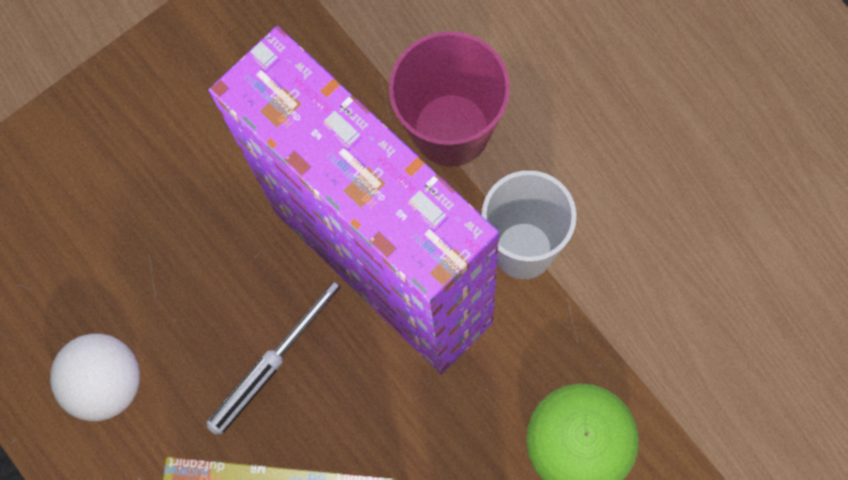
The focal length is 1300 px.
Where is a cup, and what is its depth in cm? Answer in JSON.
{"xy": [529, 221], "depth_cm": 104.3}
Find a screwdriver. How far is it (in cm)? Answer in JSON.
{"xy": [264, 369], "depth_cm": 101.5}
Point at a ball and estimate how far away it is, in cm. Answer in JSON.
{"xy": [94, 377], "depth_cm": 96.9}
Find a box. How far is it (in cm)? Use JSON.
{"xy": [362, 199], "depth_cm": 77.3}
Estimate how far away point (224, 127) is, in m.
1.08
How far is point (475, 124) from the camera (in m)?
1.07
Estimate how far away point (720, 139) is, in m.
1.07
